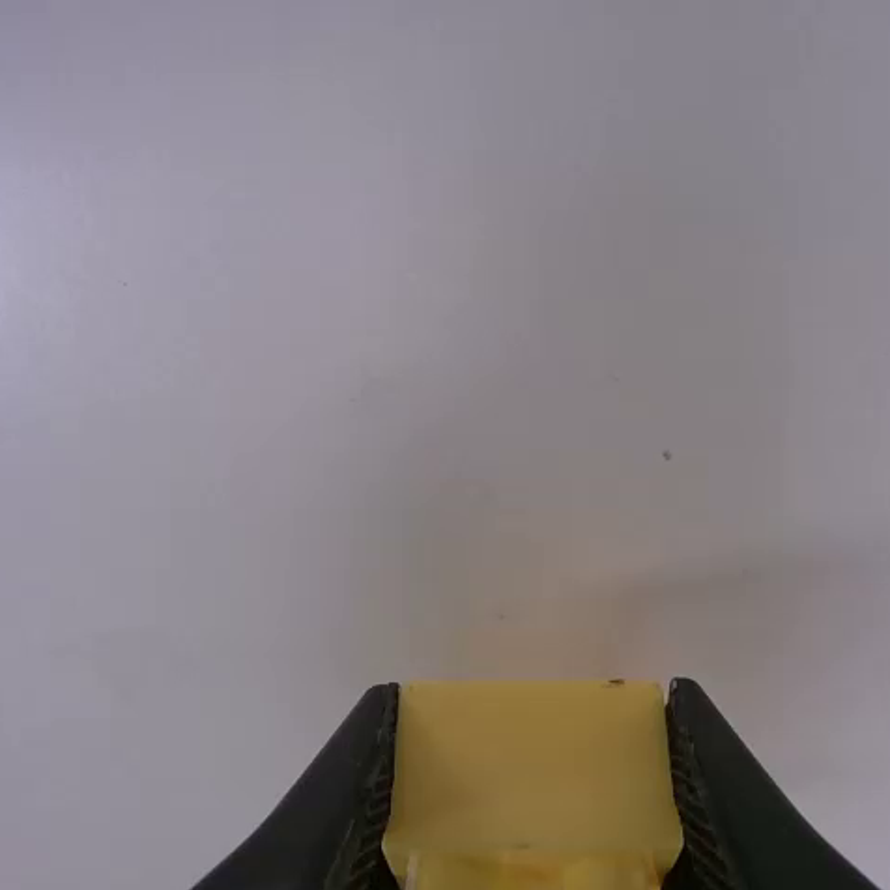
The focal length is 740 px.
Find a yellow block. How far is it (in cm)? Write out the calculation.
Position in the image: (531, 789)
Opposite edges: (393, 789), (670, 789)
Size in pixels = 670 - 393 = 277 px
True size: about 3.1 cm
Depth = focal length * true size / size in pixels = 740 * 3.1 / 277 = 8.3 cm
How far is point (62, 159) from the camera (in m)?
0.100
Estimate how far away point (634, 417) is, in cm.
10.8
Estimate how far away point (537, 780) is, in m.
0.080
